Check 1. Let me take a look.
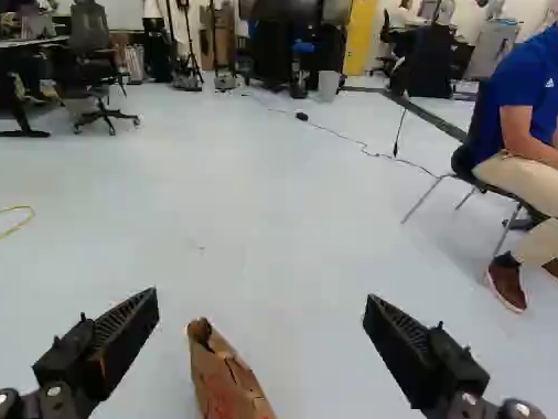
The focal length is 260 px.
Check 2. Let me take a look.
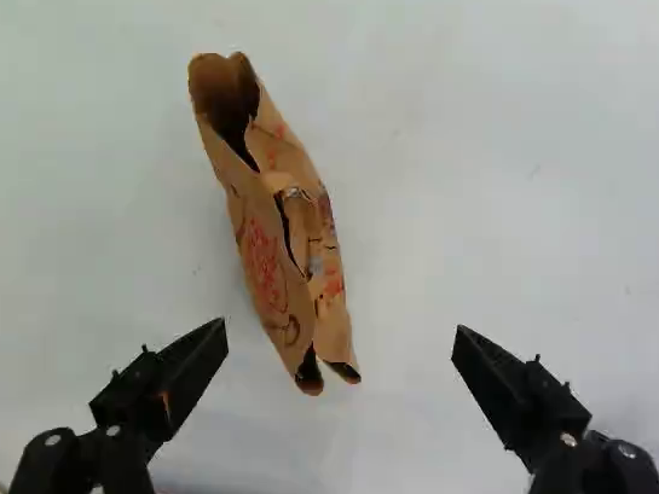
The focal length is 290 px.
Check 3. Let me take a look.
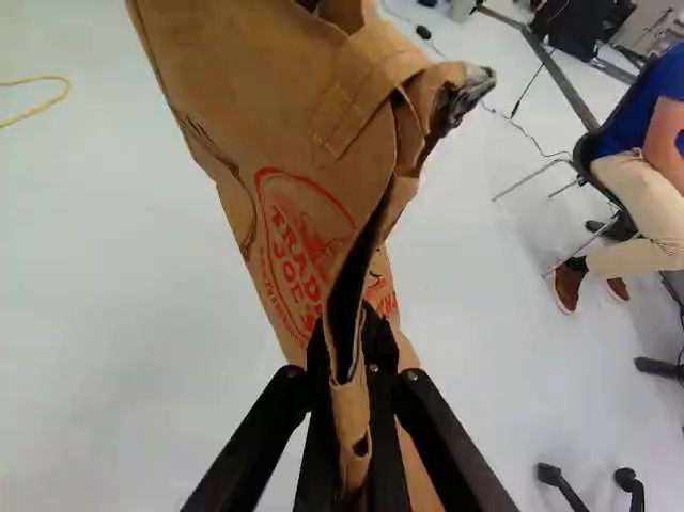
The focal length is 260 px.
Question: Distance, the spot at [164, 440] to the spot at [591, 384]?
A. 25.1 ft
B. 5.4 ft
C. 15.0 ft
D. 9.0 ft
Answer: B. 5.4 ft

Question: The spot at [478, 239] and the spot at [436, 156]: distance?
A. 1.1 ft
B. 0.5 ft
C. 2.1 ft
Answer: C. 2.1 ft

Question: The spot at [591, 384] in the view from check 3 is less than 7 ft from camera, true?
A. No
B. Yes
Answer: B. Yes

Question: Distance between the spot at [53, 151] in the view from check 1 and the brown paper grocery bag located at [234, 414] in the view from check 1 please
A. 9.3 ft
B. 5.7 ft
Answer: A. 9.3 ft

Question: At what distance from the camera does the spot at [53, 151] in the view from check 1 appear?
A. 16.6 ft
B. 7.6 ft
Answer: B. 7.6 ft

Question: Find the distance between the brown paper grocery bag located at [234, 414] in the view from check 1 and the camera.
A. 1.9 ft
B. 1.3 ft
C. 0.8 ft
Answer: A. 1.9 ft

